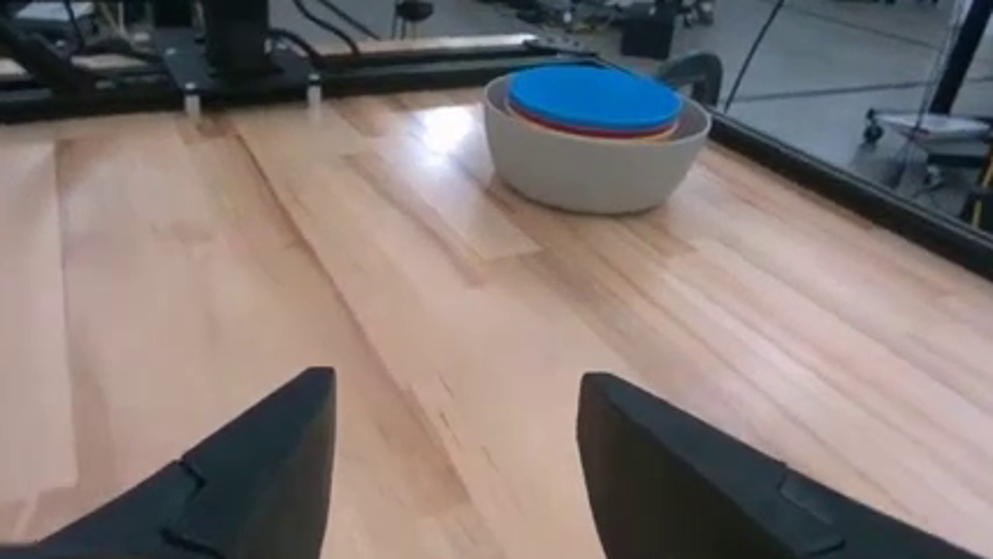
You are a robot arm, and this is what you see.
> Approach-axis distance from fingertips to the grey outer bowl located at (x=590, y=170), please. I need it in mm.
Approx. 385mm.
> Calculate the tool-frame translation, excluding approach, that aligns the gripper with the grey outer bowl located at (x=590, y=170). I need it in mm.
Right: 111mm, down: 56mm.
